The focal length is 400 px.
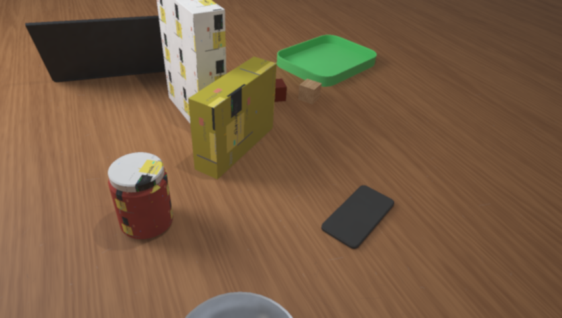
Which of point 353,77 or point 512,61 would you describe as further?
point 512,61

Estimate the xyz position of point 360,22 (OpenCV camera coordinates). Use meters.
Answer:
(0.295, -0.509, 1.485)

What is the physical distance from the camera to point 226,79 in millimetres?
733

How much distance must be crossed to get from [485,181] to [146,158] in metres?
0.65

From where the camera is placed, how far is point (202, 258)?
0.61m

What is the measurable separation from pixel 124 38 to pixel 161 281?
60.5 cm

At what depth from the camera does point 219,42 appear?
0.74 meters

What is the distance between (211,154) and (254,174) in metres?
0.10

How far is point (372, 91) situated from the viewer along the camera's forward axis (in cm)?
106.4

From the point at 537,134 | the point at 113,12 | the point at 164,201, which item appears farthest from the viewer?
the point at 113,12

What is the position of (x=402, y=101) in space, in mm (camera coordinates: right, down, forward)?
(315, -148, 1032)

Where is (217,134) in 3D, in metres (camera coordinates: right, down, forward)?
(-0.111, -0.043, 0.691)

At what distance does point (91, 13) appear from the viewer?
4.526 feet

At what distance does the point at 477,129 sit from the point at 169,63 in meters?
0.73

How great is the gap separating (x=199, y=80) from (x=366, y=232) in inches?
16.41

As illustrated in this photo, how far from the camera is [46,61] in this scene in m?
0.92

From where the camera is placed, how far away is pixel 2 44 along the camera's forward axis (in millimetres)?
1144

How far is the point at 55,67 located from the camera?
94.9 cm

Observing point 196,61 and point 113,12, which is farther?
point 113,12

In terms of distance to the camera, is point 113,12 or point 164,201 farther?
point 113,12

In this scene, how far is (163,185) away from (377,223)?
35.7cm

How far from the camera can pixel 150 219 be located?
603 mm

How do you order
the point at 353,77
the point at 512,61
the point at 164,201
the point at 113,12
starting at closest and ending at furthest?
1. the point at 164,201
2. the point at 353,77
3. the point at 512,61
4. the point at 113,12
